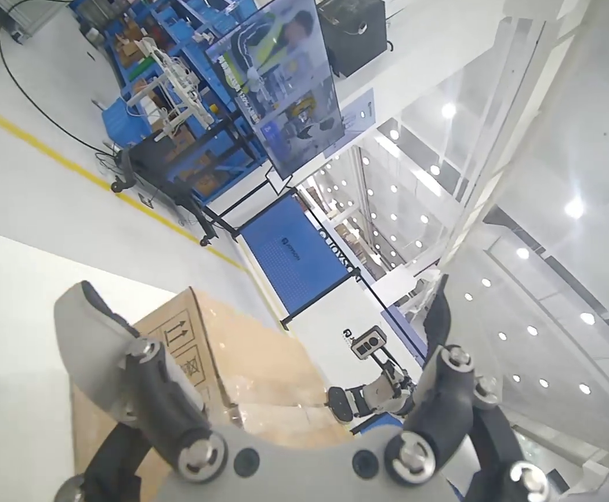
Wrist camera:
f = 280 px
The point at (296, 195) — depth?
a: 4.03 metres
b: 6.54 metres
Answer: a
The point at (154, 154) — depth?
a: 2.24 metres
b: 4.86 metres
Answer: a
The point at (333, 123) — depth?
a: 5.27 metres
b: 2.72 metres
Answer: b
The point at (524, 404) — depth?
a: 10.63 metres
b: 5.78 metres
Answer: b
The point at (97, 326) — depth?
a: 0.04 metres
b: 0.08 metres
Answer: b
